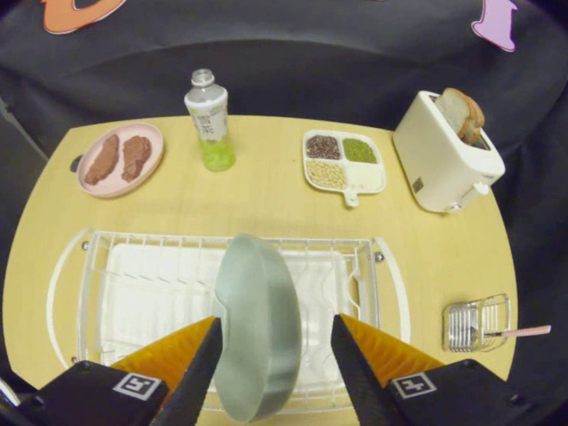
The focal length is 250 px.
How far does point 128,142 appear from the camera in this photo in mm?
459

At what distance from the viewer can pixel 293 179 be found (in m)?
0.461

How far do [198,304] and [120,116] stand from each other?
2.037 ft

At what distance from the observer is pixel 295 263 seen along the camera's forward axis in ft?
1.208

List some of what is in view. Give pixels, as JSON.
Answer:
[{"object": "pink handle", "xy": [523, 331]}, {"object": "small wire basket", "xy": [474, 324]}, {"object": "white wire dish rack", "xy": [139, 288]}, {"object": "grey-green plate", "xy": [256, 303]}]

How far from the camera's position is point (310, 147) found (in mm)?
495

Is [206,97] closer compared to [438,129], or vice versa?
[206,97]

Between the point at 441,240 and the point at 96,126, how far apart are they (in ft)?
2.989

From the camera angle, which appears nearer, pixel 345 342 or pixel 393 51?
pixel 345 342

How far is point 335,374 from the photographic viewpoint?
11.02 inches

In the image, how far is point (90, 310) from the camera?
0.933 feet

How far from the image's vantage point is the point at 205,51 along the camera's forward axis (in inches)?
16.89

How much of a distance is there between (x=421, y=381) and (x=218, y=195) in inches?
16.30

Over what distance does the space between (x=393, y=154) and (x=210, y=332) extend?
0.559 meters

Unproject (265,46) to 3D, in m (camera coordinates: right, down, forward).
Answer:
(-0.037, -0.426, 0.435)

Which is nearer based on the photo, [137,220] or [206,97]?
[206,97]

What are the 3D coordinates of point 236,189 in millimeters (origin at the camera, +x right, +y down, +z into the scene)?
(-84, -47, 434)

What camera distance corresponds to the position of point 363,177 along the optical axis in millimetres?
466
